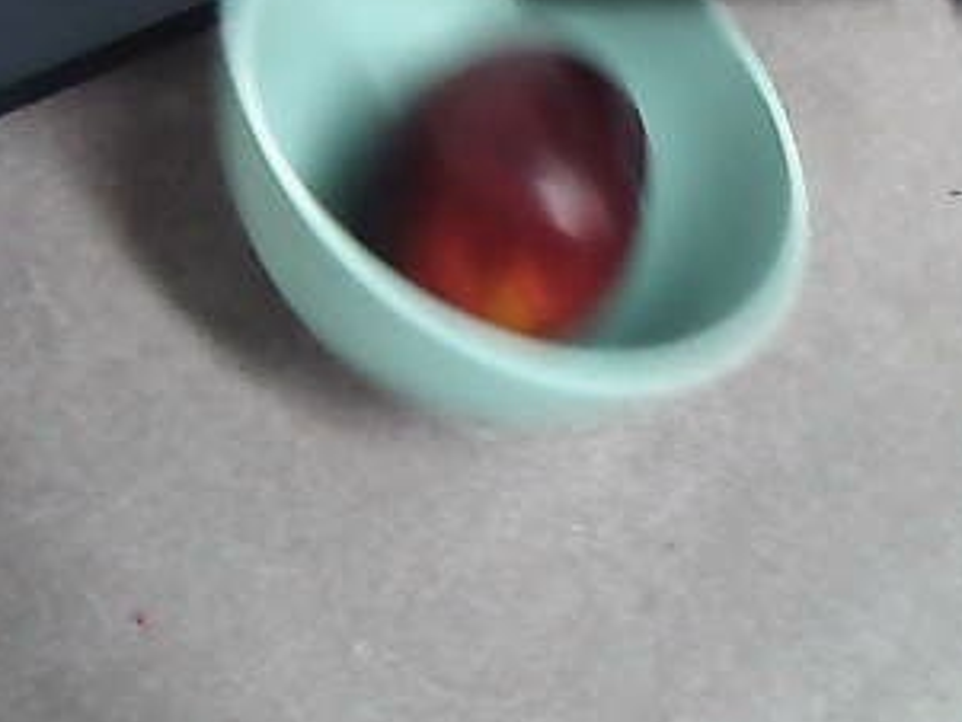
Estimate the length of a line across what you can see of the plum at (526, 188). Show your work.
Physical size ≈ 5.2 cm
Edges: (410, 127), (630, 244)
Size in pixels = √((630 − 410)² + (244 − 127)²) = 249 px
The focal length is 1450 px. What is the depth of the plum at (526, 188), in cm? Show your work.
Distance = focal length × physical size ÷ size in pixels = 1450 × 5.2 ÷ 249 = 30.3 cm
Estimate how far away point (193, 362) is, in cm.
31.7
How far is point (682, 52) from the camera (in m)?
0.329
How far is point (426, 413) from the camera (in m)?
0.335
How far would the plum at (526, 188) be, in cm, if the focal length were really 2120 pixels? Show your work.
Distance = focal length × physical size ÷ size in pixels = 2120 × 5.2 ÷ 249 = 44.3 cm
